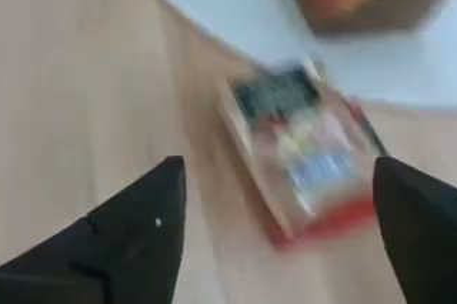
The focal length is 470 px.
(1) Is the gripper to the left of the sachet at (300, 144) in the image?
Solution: Yes.
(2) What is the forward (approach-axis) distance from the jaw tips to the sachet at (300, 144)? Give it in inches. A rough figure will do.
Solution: Approx. 4 inches.
